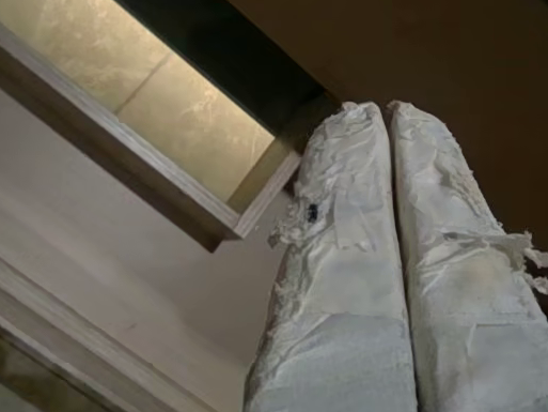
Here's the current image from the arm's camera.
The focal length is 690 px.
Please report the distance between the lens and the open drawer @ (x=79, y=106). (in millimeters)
653 millimeters
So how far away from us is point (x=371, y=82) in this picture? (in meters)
0.602 meters
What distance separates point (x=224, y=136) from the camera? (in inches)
39.8 inches
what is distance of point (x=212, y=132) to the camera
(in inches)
39.4 inches
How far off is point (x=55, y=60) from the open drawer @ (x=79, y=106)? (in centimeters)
30.6 centimeters
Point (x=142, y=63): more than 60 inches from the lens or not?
no
